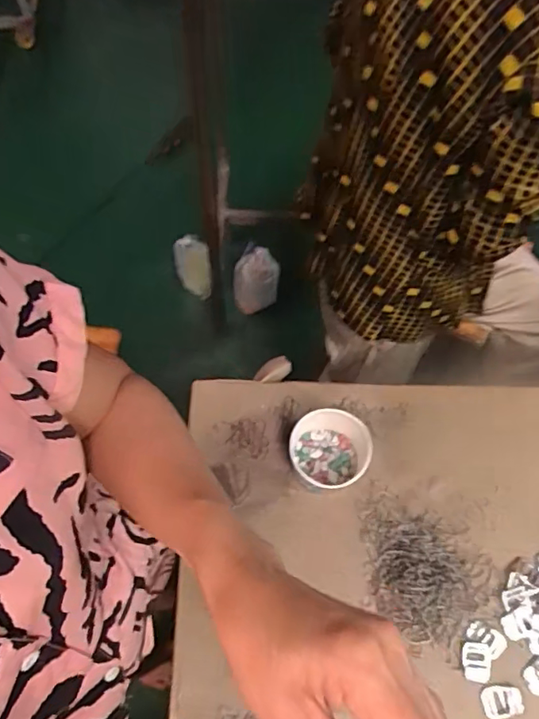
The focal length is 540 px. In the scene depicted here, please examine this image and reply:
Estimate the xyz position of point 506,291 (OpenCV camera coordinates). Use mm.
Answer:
(416, -119, 956)

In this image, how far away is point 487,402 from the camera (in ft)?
2.38

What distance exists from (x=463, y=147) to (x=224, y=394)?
413mm

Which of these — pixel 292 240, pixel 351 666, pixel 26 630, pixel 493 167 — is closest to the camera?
pixel 351 666

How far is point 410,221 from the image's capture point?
0.70 metres

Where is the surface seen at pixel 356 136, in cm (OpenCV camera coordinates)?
(11.1, -28.7, 69.8)

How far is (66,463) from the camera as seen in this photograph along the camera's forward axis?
1.060 ft

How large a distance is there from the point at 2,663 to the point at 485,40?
2.075 feet

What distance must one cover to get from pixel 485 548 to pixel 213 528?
0.49 metres

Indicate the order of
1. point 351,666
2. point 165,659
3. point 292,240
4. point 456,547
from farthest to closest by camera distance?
point 292,240 → point 165,659 → point 456,547 → point 351,666

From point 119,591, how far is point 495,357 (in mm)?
840

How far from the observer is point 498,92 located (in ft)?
1.71

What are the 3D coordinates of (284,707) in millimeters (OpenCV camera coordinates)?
(6, 138, 211)

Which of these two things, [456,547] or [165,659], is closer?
[456,547]

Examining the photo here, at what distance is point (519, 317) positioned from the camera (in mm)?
964

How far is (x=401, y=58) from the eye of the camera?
587 millimetres

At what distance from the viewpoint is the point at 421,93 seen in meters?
0.58

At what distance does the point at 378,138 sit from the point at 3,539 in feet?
1.93

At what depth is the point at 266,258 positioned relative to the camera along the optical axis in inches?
61.65

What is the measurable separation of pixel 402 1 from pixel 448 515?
58.4cm

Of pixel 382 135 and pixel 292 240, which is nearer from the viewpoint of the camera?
pixel 382 135

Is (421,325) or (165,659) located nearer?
(421,325)

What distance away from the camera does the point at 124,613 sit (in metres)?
0.47
